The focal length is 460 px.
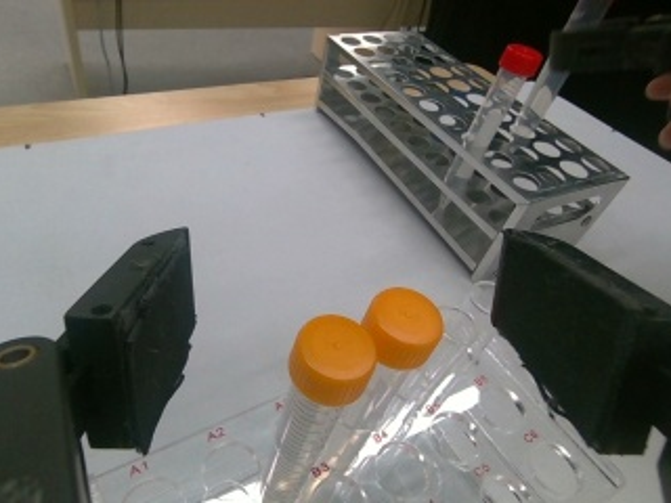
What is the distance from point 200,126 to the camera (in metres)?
0.393

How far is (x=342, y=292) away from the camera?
0.950 feet

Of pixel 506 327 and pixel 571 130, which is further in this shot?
pixel 571 130

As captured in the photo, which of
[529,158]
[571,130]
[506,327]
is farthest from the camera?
[571,130]

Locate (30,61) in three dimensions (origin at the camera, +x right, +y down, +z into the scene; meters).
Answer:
(-1.292, -0.805, 1.813)

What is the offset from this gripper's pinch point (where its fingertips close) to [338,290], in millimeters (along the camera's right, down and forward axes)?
(1, 23, 178)

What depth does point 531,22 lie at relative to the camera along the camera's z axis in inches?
49.24

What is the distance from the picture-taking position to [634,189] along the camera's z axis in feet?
1.518

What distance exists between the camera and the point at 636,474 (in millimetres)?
242

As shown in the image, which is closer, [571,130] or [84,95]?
[571,130]

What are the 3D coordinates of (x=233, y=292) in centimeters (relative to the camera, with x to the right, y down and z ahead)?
(-6.2, 2.5, 27.1)

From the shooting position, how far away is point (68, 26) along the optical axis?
51.12 inches

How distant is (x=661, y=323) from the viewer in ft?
0.234

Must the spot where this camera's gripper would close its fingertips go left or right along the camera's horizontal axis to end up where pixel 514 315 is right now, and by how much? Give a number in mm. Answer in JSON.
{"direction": "right", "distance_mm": 39}

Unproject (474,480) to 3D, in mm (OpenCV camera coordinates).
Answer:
(45, 74, 150)

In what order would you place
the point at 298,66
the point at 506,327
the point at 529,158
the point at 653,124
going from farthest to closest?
the point at 298,66, the point at 653,124, the point at 529,158, the point at 506,327

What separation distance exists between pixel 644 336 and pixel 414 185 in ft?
0.962

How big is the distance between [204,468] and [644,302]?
12.0cm

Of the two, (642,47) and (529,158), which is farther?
(529,158)

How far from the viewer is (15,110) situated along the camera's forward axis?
0.391 meters

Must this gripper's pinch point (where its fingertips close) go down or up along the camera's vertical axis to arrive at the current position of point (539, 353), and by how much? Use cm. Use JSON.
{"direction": "down", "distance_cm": 1.8}

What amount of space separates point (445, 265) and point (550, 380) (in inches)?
9.45

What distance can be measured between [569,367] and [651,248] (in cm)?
37.7

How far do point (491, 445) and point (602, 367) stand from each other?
0.094 m

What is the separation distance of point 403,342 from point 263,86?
460mm

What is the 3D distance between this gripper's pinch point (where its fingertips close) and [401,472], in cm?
8.0

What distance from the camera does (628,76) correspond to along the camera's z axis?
1074 millimetres
